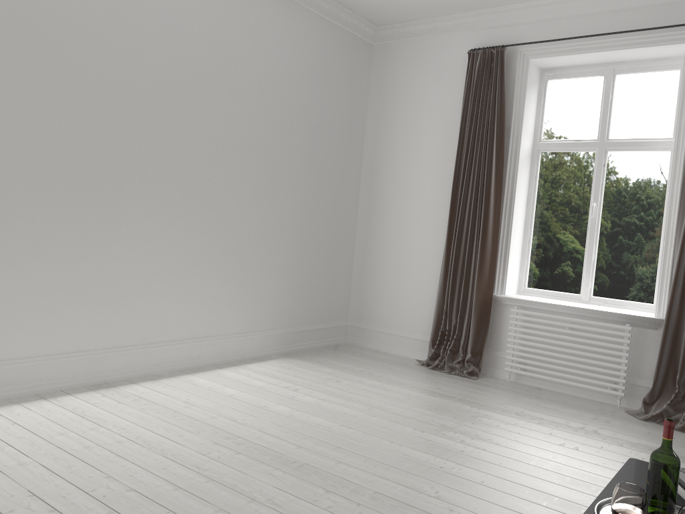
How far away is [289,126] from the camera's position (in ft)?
16.0

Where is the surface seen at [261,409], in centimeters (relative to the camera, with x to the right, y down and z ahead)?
(-48, 89, 349)

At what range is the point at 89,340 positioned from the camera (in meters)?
3.64

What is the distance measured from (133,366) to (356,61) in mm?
3366

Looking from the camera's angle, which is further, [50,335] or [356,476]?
[50,335]

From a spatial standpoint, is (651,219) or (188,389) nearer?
(188,389)

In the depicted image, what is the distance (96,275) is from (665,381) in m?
3.82

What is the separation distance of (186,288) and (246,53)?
180cm

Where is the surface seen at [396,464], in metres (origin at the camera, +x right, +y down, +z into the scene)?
(0.26, 0.99, 2.84)

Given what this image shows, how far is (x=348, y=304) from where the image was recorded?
5797 mm

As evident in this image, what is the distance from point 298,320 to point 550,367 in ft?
6.92

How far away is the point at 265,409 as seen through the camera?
11.4ft

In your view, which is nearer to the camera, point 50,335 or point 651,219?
point 50,335

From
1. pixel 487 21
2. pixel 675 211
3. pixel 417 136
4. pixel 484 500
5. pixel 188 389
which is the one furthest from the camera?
pixel 417 136

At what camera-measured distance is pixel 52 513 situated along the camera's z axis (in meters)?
2.09

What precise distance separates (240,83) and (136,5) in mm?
943

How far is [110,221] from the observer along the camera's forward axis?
3.68 metres

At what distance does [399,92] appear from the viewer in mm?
5515

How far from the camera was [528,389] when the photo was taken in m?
4.56

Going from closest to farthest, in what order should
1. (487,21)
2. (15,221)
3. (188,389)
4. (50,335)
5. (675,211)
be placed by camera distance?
(15,221), (50,335), (188,389), (675,211), (487,21)

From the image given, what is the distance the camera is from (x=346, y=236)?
5.65 metres

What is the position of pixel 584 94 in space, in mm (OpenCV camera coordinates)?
(1988, -1336, 4864)

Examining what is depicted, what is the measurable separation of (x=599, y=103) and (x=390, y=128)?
1797 mm
